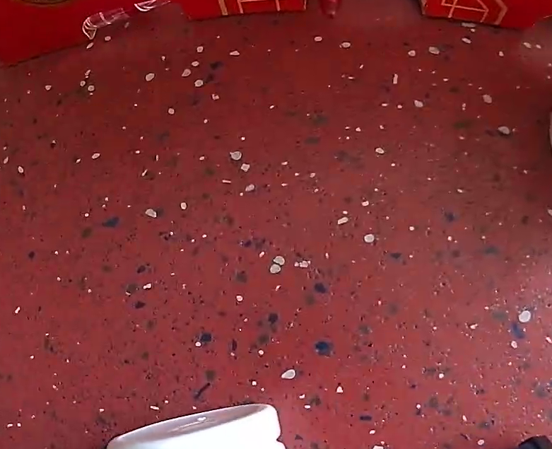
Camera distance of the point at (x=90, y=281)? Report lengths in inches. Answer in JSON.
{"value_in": 4.7}

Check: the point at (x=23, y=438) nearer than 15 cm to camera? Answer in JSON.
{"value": true}

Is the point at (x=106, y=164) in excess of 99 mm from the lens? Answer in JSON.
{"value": true}

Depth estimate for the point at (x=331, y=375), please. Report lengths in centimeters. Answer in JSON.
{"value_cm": 10.4}

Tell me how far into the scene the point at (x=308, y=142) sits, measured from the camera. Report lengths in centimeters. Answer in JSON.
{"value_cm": 12.2}

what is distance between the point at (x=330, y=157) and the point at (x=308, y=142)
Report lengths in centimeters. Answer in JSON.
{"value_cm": 0.8}

